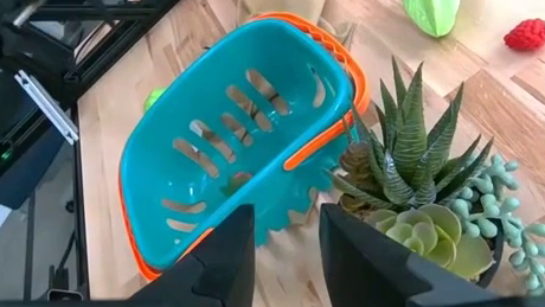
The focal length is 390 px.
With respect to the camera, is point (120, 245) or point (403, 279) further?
point (120, 245)

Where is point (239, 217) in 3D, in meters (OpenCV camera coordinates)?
(-0.008, 0.016, 0.094)

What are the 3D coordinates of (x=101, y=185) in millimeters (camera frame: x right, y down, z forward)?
(-250, 47, 548)

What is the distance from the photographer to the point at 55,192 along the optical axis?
234.9 centimetres

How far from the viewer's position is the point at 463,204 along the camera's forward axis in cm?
21.8

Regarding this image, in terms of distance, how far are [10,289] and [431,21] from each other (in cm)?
266.0

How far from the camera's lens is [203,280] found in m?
0.06

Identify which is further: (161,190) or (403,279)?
(161,190)

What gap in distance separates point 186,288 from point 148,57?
24.79 inches

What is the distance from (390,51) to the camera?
0.38 m

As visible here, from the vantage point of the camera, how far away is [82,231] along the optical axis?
1.722 feet

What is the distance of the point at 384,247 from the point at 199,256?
3.6 cm

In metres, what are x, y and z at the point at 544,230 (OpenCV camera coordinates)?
(0.169, 0.048, 0.245)

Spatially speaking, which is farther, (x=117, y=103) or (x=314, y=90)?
(x=117, y=103)

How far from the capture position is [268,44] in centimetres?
36.0

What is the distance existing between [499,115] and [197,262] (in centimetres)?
29.9

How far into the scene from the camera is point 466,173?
0.21 metres

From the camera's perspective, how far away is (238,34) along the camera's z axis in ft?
1.16

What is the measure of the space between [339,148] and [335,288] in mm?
205

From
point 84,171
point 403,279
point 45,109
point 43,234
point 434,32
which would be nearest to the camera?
point 403,279

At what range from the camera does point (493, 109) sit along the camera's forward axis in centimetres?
30.3

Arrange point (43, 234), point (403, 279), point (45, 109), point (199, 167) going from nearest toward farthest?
point (403, 279), point (199, 167), point (45, 109), point (43, 234)

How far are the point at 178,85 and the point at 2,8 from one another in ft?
0.66
